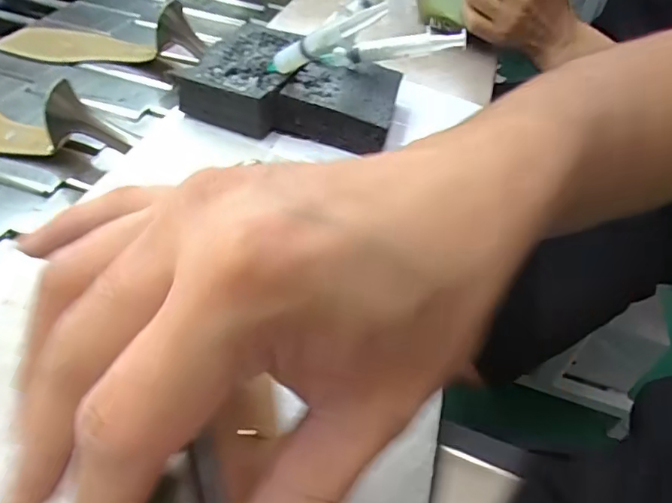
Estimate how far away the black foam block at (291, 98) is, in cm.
43.5
